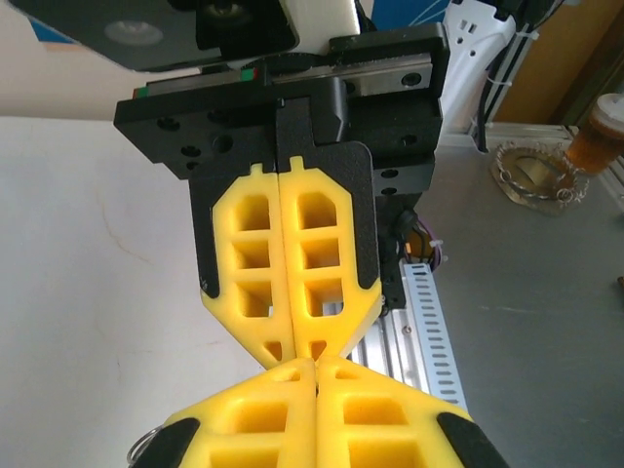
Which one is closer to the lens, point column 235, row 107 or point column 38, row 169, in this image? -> point column 235, row 107
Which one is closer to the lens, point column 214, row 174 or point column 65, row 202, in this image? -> point column 214, row 174
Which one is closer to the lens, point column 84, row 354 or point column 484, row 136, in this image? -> point column 84, row 354
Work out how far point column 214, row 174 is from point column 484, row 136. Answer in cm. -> 72
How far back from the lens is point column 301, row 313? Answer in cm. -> 10
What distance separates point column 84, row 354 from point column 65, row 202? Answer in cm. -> 26
